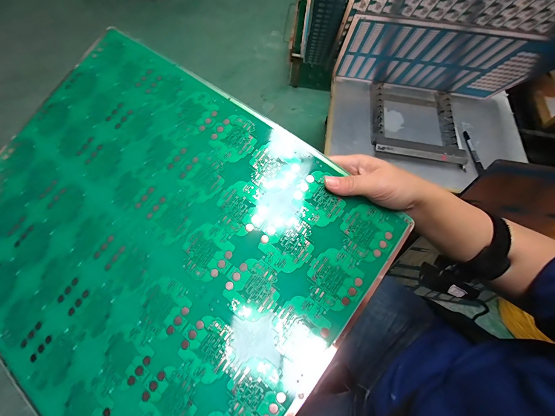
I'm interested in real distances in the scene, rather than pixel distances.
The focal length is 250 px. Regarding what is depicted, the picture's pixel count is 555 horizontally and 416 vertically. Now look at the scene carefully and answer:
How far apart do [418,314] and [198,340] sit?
0.371 m

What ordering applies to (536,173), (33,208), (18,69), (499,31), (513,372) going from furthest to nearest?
(18,69) → (536,173) → (499,31) → (33,208) → (513,372)

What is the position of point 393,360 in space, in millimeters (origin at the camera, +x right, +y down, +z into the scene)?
(178, 234, 377)

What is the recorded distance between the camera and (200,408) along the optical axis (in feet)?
0.763

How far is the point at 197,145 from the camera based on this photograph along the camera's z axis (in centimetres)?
29.1

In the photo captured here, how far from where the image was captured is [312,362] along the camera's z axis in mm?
235

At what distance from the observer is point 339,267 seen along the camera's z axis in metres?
0.252

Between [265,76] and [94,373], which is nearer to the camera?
[94,373]

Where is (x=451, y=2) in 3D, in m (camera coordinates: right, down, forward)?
(0.248, -0.294, 0.352)

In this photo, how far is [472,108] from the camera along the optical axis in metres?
0.623

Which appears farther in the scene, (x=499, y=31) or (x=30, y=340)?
(x=499, y=31)

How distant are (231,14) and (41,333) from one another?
5.924 ft

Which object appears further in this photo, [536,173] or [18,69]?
[18,69]

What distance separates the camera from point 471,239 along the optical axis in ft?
0.914

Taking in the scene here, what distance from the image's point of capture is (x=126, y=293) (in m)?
0.265

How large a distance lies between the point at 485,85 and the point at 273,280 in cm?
65.9

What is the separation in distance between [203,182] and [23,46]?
1619mm

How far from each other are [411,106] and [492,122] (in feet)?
0.687

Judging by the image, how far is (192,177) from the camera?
283 millimetres

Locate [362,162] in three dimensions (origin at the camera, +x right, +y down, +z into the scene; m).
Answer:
(0.091, -0.049, 0.264)

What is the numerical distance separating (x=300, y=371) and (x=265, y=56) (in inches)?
59.56

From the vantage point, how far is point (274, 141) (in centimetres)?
28.0

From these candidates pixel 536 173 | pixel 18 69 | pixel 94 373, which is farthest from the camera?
pixel 18 69
